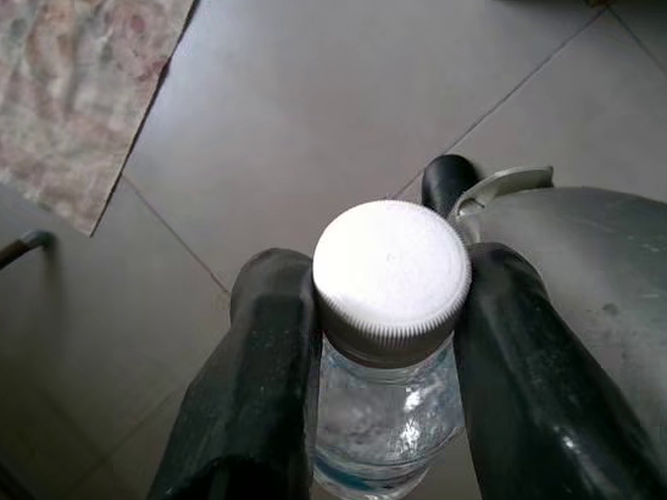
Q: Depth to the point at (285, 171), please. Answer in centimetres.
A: Close to 65.7 cm.
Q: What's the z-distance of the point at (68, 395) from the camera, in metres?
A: 0.843 m or so.
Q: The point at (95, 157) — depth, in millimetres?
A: Its depth is about 710 mm.
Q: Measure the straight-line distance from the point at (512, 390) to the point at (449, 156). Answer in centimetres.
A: About 56.7 cm, straight-line.
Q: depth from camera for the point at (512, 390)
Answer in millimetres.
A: Depth: 64 mm.
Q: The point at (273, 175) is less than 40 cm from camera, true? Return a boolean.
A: False
